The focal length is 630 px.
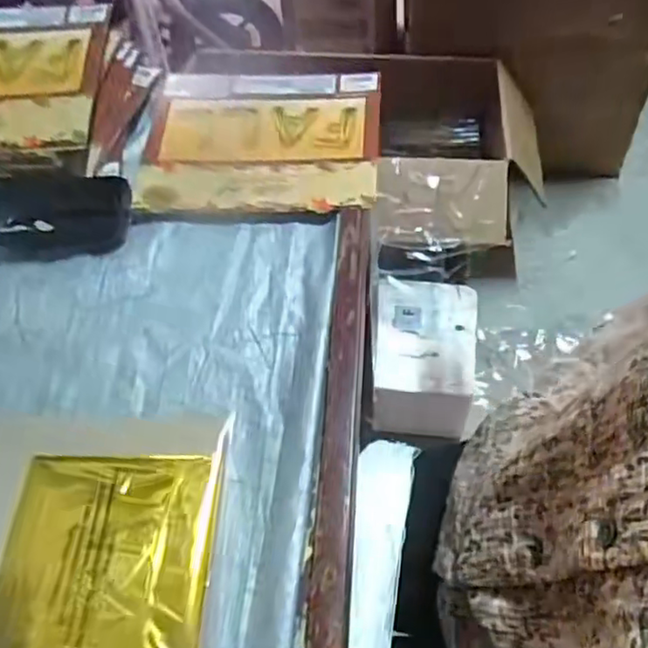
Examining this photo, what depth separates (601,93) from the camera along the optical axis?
1.597 m

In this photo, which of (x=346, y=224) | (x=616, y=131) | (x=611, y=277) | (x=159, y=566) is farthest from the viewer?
(x=616, y=131)

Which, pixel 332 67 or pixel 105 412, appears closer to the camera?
pixel 105 412

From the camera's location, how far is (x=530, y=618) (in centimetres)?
33.8

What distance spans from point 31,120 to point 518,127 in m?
1.344

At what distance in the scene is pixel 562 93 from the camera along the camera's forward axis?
1564 mm

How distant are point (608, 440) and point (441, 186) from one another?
87.2 cm

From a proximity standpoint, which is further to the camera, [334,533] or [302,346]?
[302,346]

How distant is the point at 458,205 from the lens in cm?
110.2

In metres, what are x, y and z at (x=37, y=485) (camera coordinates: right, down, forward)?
(-0.175, 0.099, 0.390)

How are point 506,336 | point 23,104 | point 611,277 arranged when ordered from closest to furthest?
point 23,104
point 506,336
point 611,277

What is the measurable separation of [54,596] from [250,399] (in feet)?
0.529

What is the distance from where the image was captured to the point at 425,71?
138.7 cm

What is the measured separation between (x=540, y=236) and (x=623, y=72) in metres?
0.477

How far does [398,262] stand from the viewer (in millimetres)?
1089

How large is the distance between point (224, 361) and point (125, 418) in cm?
7.5

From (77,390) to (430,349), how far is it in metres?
0.738

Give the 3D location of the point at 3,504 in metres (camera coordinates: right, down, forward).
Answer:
(-0.192, 0.109, 0.385)

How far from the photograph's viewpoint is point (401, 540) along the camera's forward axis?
513mm

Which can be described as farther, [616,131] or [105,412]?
[616,131]

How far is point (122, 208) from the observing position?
0.516 metres

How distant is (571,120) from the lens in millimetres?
1650

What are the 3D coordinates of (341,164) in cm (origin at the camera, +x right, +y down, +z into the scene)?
(1.5, -12.7, 52.0)
